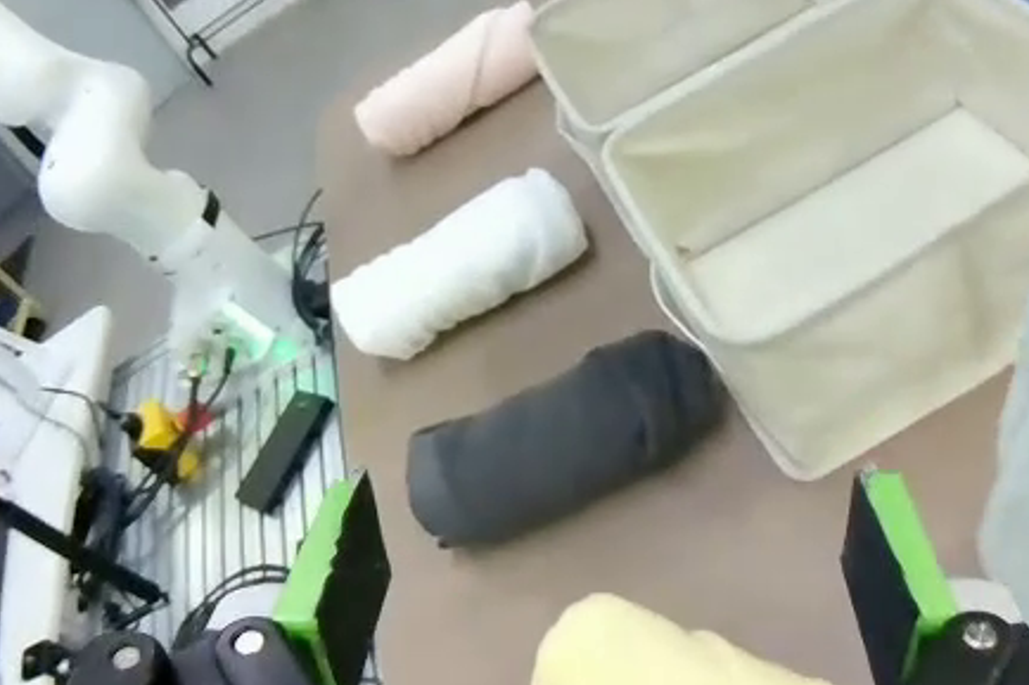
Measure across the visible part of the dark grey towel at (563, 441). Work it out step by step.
True span ≈ 8.0 cm
Edge pixels: (538, 386), (591, 500)
Apparent span = √((591 − 538)² + (500 − 386)²) = 126 px
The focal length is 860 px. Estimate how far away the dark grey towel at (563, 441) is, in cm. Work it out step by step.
Depth = focal length × true span ÷ apparent span = 860 × 8.0 ÷ 126 = 54.6 cm
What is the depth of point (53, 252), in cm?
355.1
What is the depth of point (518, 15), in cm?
89.6
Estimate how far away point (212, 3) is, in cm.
425.1
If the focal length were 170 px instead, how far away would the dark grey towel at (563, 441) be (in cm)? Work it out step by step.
Depth = focal length × true span ÷ apparent span = 170 × 8.0 ÷ 126 = 10.8 cm
